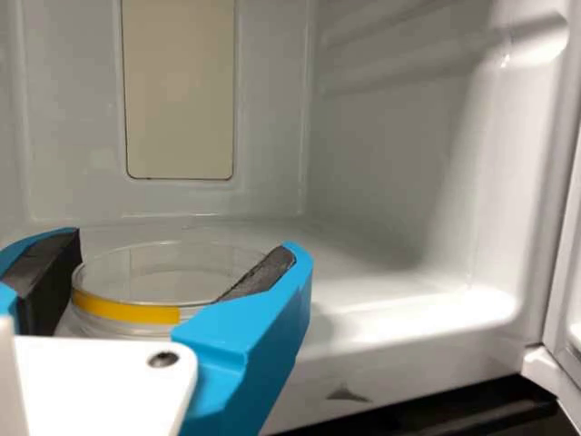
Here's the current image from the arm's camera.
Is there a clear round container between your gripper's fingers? Yes, there is.
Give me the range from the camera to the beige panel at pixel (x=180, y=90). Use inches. 11.4 inches
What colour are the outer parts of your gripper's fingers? They are bright blue.
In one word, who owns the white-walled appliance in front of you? Unknown
